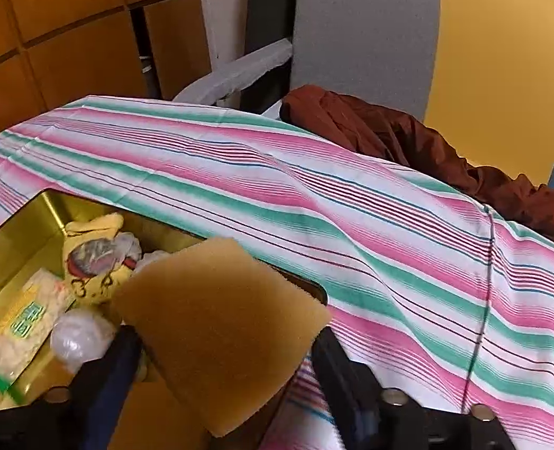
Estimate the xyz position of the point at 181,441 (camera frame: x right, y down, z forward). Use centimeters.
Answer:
(-4.7, 11.5, 14.0)

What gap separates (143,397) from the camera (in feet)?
0.492

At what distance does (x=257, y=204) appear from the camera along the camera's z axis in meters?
0.278

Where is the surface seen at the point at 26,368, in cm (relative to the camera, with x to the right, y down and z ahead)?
(-17.4, 10.2, 16.3)

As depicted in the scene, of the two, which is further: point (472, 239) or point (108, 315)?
point (472, 239)

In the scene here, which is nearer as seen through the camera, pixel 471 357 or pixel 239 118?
pixel 471 357

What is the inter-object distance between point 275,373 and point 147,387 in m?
0.103

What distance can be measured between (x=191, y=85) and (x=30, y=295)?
19.16 inches

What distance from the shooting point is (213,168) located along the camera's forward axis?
322 mm

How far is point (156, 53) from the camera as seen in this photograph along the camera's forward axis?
903 mm

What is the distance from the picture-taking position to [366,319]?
19.5 cm

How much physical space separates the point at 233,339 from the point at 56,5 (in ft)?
2.961

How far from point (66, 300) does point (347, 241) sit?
21.3 centimetres

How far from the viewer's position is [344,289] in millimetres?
212

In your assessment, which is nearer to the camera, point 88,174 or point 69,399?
point 69,399

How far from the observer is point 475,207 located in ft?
0.903

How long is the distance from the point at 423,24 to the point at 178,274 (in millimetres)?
771

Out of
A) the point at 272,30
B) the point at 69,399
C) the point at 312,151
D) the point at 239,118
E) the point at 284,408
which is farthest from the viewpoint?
the point at 272,30

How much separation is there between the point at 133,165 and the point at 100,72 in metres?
0.646

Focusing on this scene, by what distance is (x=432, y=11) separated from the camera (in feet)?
1.832

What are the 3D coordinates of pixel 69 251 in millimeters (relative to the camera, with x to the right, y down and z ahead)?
(-139, 17, 187)

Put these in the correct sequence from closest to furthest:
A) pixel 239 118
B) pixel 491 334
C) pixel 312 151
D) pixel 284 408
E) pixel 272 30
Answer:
1. pixel 284 408
2. pixel 491 334
3. pixel 312 151
4. pixel 239 118
5. pixel 272 30

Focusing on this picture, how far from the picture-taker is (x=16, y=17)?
45.2 centimetres
